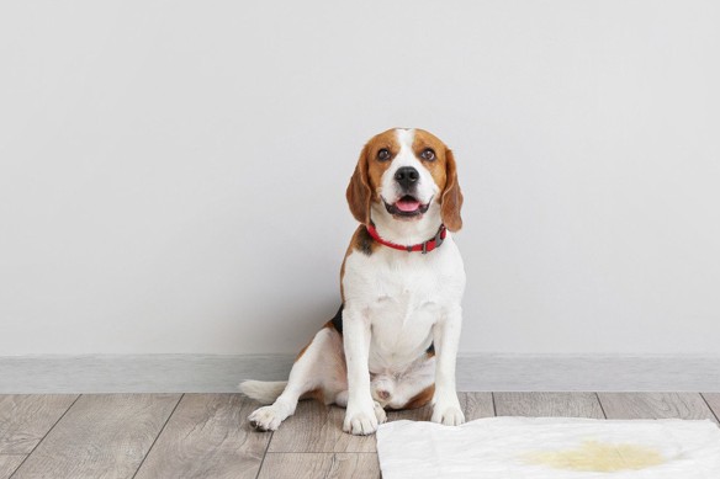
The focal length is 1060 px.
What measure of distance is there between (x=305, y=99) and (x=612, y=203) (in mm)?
982

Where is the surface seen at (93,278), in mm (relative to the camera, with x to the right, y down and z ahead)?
(-833, 123, 3321)

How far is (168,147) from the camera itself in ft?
10.6

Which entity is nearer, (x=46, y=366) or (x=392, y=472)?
(x=392, y=472)

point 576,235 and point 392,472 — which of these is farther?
point 576,235

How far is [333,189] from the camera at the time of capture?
3252 mm

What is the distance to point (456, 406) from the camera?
9.72 feet

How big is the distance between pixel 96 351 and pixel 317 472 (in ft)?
3.48

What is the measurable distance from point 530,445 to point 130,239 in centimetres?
139

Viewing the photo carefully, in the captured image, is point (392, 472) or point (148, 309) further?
point (148, 309)

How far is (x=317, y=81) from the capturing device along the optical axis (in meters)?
3.20

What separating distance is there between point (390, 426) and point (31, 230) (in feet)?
4.24

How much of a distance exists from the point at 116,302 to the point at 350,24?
3.69 feet

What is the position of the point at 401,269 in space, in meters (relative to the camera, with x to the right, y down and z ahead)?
(0.11, 0.08, 2.95)

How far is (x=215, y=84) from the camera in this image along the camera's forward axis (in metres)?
3.22

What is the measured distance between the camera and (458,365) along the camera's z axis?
130 inches

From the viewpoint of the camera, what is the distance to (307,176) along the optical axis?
325 cm

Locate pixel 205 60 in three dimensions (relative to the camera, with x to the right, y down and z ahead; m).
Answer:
(-0.47, -0.54, 3.21)

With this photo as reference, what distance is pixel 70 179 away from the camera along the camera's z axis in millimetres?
3277

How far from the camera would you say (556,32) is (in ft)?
10.3

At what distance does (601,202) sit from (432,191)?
661 millimetres
